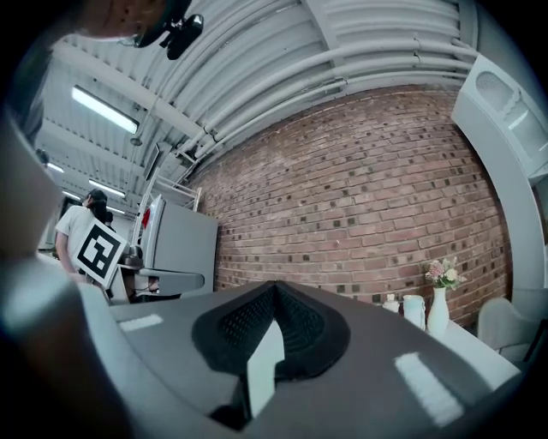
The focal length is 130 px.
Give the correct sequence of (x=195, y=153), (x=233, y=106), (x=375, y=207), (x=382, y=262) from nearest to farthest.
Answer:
(x=382, y=262) → (x=375, y=207) → (x=233, y=106) → (x=195, y=153)

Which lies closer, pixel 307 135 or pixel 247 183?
pixel 307 135

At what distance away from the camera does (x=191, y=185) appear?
6.671 ft

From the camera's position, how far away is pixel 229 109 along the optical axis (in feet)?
3.340

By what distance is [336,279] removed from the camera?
60.2 cm

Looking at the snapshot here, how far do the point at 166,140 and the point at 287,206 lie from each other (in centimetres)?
244.6

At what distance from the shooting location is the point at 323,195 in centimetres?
76.5

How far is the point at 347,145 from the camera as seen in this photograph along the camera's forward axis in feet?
2.476

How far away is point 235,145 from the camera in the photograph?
1549 millimetres

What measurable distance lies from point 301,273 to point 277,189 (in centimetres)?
60.3

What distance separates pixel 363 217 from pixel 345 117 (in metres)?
0.839

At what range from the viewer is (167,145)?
1.588m

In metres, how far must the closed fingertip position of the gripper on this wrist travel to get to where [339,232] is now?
0.657

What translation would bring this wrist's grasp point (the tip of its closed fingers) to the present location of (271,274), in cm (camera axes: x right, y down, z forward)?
(-1.9, 32.1, 69.2)

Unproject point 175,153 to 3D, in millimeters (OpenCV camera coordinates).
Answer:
(-1596, -1014, 1639)

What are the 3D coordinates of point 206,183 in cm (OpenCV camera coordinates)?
(-98.0, -48.6, 167.5)

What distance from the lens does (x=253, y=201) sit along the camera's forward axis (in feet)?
3.473

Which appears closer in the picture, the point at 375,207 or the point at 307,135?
the point at 375,207

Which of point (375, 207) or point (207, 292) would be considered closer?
point (375, 207)

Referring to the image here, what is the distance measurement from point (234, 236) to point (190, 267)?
431mm

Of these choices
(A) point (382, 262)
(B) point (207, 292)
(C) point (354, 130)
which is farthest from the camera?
(B) point (207, 292)

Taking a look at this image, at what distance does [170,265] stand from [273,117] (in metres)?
1.657

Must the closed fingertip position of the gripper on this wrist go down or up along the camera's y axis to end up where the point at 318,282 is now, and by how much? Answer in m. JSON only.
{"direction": "down", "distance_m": 0.303}

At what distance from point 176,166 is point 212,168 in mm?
828

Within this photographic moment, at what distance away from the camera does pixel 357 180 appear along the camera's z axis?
672 millimetres

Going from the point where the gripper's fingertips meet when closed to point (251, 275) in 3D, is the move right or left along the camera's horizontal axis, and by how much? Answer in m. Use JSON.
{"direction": "left", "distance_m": 0.170}

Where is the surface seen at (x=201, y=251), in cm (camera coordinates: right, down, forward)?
(-59.7, 27.6, 93.8)
